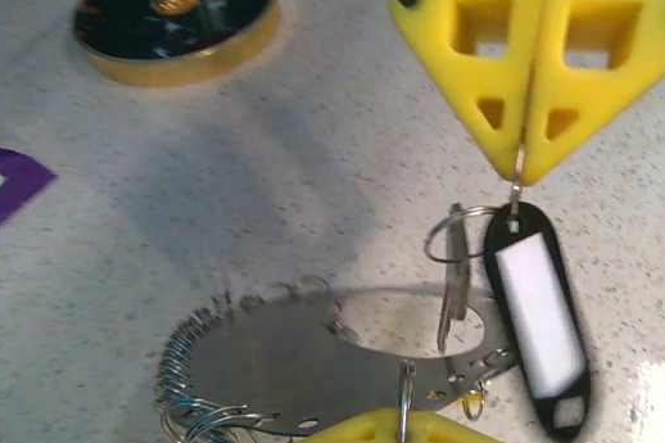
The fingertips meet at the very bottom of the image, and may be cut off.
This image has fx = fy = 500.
### Do I correct left or right to get aligned with the key at (x=541, y=315)?
Right

### Based on the wrist camera, what up or down move of the end effector aligns it with the key at (x=541, y=315)?
2.0 cm up

### How far forward, along the gripper's axis, is the key at (x=541, y=315) from the tips of the jaws?
1.2 cm

